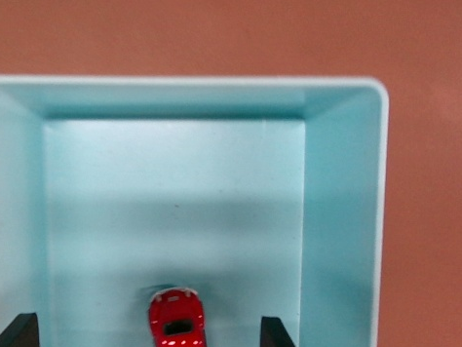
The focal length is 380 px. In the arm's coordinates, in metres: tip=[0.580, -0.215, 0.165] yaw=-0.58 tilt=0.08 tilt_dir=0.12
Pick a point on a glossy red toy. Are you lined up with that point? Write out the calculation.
Glossy red toy: pixel (176, 309)
Going straight down, the gripper lands at: (152, 245)
Error right in the image ≈ 0.019 m
Error up in the image ≈ -0.045 m
Image right, in the arm's axes = (cos(yaw), sin(yaw)) = (cos(-0.58), sin(-0.58)) = (0.836, -0.548)
Image up, in the arm's axes = (-sin(yaw), cos(yaw)) = (0.548, 0.836)
Move = error right × image right + error up × image up = 0.019 × (0.836, -0.548) + (-0.045) × (0.548, 0.836) = (-0.009, -0.048) m
Goal = tip + move = (0.580, -0.215) + (-0.009, -0.048) = (0.571, -0.263) m
Distance to move = √((-0.009)² + (-0.048)²) = 0.049 m
Lined up (within 0.02 m)? 0.049 ≥ 0.02, so no
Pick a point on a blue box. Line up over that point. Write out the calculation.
Blue box: pixel (235, 189)
Going straight down, the gripper lands at: (152, 245)
Error right in the image ≈ 0.073 m
Error up in the image ≈ 0.047 m
Image right, in the arm's axes = (cos(yaw), sin(yaw)) = (cos(-0.58), sin(-0.58)) = (0.836, -0.548)
Image up, in the arm's axes = (-sin(yaw), cos(yaw)) = (0.548, 0.836)
Move = error right × image right + error up × image up = 0.073 × (0.836, -0.548) + 0.047 × (0.548, 0.836) = (0.087, -0.001) m
Goal = tip + move = (0.580, -0.215) + (0.087, -0.001) = (0.667, -0.216) m
Distance to move = √(0.087² + (-0.001)²) = 0.087 m
Lined up before moving (within 0.02 m)? 0.087 ≥ 0.02, so no
